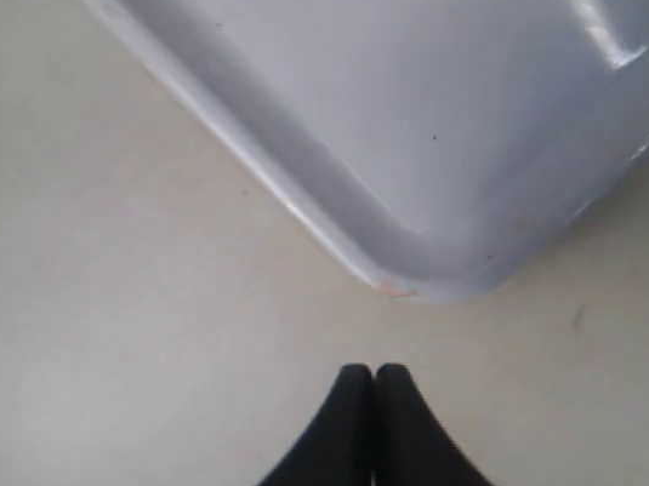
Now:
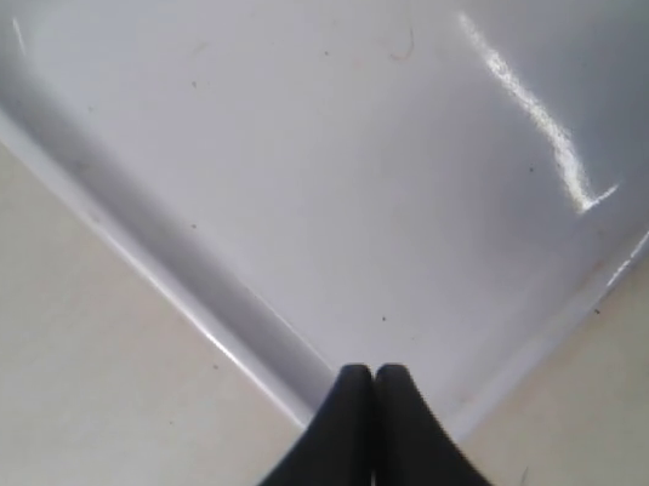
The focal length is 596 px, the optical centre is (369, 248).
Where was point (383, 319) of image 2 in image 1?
[432, 140]
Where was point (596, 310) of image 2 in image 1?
out of view
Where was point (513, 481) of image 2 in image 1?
[570, 321]
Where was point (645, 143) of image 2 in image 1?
out of view
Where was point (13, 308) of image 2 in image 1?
[23, 124]
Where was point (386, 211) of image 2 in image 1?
[438, 8]
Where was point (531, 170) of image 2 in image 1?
out of view
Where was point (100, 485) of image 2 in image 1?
[130, 315]
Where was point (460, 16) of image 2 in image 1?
out of view
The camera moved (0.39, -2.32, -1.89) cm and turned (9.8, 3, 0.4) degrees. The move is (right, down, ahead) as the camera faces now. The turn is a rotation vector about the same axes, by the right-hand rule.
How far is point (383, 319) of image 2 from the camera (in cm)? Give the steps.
Same point in image 1: (432, 140)
Lens distortion: small
Without the rotation = (432, 140) rotated by (-9.8, -3, -0.4) degrees = (399, 243)
Shift in y = 243 - 319 = -76 px
Pixels from centre = 243 - 248 = -5 px
Depth = (focal length * move down - pixels from centre * move ahead) / shift = (596 * (-2.32) - (-5) * (-1.89)) / (-76) = (-1382.72 - 9.45) / (-76) = -1392.17 / (-76) = 18.3 cm
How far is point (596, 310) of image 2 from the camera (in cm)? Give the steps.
Same point in image 1: out of view, so can't triangulate
Estimated depth ≈ 18.7 cm
